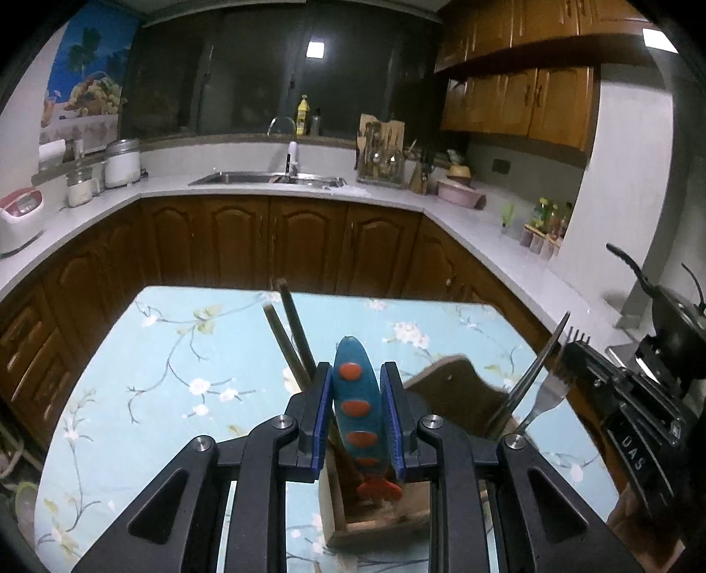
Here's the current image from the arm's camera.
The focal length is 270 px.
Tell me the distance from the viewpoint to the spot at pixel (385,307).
0.508 m
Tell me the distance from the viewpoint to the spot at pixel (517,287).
0.618 m
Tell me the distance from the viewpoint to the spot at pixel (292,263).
1.296 m
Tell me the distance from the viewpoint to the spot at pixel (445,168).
1.623 m
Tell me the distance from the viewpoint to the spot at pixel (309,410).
0.082 m
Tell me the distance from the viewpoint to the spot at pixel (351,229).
1.247 m
